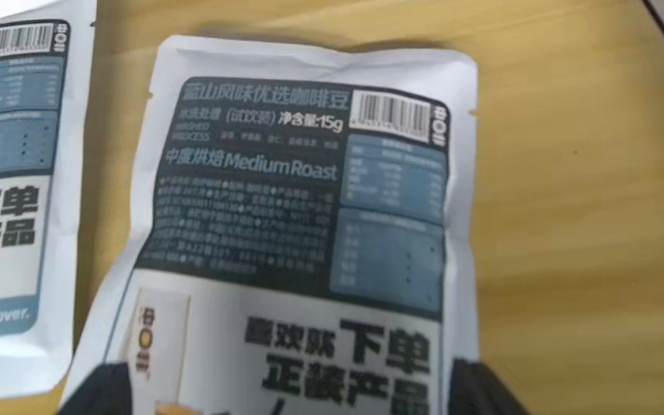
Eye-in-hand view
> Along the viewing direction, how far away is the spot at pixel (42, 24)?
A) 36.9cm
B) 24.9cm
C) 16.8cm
C) 16.8cm
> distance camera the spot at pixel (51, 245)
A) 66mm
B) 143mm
B) 143mm
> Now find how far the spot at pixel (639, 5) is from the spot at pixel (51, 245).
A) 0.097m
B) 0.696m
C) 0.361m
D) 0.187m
D) 0.187m
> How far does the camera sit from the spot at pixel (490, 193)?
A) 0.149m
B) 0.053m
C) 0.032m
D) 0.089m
A) 0.149m
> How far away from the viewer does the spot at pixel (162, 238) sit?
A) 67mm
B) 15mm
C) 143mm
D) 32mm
C) 143mm
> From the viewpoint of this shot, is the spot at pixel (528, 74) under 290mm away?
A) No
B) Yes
B) Yes
